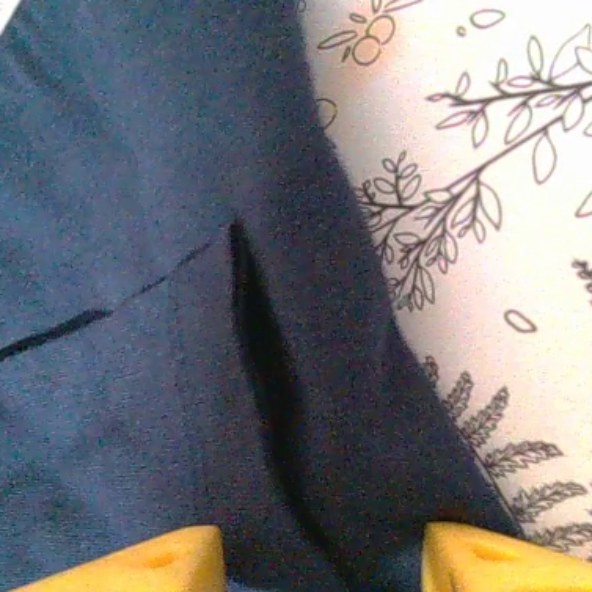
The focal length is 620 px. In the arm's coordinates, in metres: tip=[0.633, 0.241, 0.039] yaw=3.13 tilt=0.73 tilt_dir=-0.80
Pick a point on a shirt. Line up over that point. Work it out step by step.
Shirt: at (126, 336)
Spot straight below the gripper: (345, 541)
Gap right in the picture ≈ -0.045 m
Gap up in the picture ≈ 0.033 m
Picture right, in the arm's axes = (cos(yaw), sin(yaw)) = (cos(3.13), sin(3.13)) = (-1.000, 0.012)
Picture up, in the arm's axes = (-sin(yaw), cos(yaw)) = (-0.012, -1.000)
Move = gap right * picture right + gap up * picture up = -0.045 * (-1.000, 0.012) + 0.033 * (-0.012, -1.000) = (0.045, -0.034) m
Target = tip + move = (0.633, 0.241) + (0.045, -0.034) = (0.678, 0.207) m
Distance to move = sqrt(0.045^2 + (-0.034)^2) = 0.056 m
Lined up already (within 0.02 m)? 0.056 >= 0.02, so no
